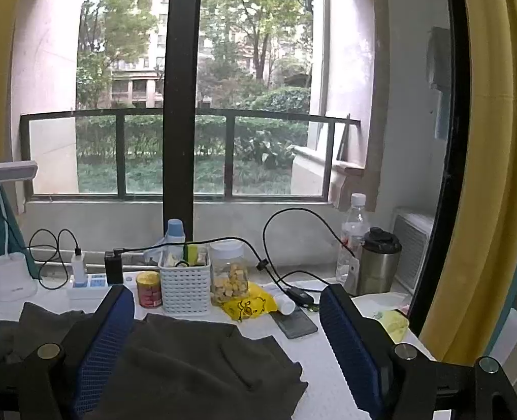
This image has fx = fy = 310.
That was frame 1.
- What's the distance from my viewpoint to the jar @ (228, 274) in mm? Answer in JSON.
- {"estimate_mm": 581}
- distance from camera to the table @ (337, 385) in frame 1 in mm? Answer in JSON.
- {"estimate_mm": 419}
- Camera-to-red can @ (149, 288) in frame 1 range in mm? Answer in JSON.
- {"estimate_mm": 580}
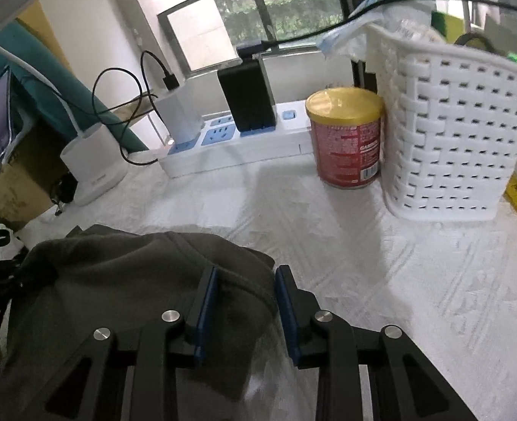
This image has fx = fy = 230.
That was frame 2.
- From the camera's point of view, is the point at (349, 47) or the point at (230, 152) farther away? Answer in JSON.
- {"estimate": "point at (230, 152)"}
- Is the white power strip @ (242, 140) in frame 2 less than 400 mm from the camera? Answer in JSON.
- {"estimate": true}
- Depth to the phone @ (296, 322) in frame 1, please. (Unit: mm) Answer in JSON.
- {"estimate_mm": 572}
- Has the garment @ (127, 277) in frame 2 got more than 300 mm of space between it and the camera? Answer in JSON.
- {"estimate": false}
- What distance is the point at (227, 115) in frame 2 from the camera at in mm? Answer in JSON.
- {"estimate_mm": 249}
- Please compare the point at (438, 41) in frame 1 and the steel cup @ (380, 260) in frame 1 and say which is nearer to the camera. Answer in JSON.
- {"estimate": "steel cup @ (380, 260) in frame 1"}
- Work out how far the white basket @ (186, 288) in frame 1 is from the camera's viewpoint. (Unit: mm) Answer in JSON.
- {"estimate_mm": 562}
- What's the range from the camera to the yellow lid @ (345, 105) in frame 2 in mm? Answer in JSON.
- {"estimate_mm": 138}
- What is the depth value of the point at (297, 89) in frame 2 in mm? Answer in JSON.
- {"estimate_mm": 1420}
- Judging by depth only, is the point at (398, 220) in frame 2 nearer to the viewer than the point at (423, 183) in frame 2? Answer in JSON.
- {"estimate": false}
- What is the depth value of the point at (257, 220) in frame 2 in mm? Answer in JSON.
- {"estimate_mm": 173}
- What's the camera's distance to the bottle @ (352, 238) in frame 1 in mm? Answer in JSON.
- {"estimate_mm": 643}
